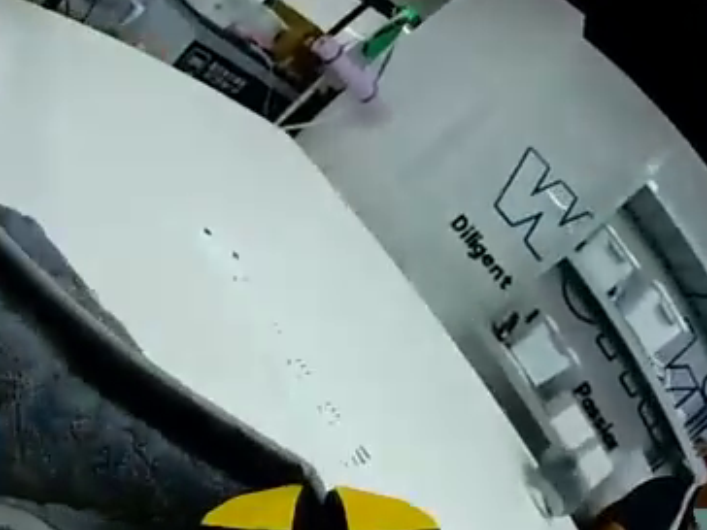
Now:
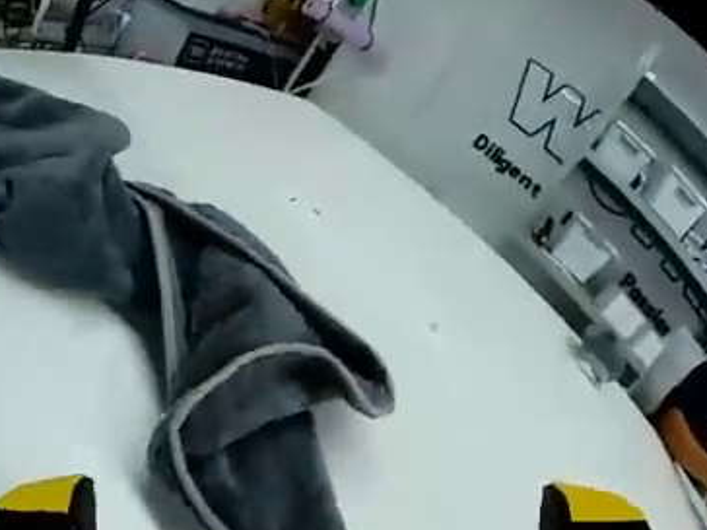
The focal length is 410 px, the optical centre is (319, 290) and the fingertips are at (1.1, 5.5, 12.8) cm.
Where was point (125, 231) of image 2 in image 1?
out of view
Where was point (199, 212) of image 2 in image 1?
out of view
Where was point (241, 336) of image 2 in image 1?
out of view
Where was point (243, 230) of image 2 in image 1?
[47, 250]
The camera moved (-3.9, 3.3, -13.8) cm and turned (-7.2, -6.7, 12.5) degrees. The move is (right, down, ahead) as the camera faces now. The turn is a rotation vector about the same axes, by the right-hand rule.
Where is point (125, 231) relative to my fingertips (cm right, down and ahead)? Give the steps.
Same point in image 1: out of view, so can't triangulate
Estimated depth ≈ 22.6 cm
Right of the camera ≈ -11.7 cm
Down from the camera ≈ -3.5 cm
From the fingertips = (right, down, depth) − fingertips = (-11.7, -3.5, 22.6) − (1.1, 5.5, 12.8) = (-12.8, -9.0, 9.8) cm
Would the fingertips close on that exact spot? no
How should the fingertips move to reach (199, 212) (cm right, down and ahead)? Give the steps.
Same point in image 1: out of view, so can't triangulate
Estimated depth ≈ 25.5 cm
Right of the camera ≈ -7.8 cm
Down from the camera ≈ -5.1 cm
From the fingertips = (right, down, depth) − fingertips = (-7.8, -5.1, 25.5) − (1.1, 5.5, 12.8) = (-8.9, -10.6, 12.7) cm
Would the fingertips close on that exact spot? no
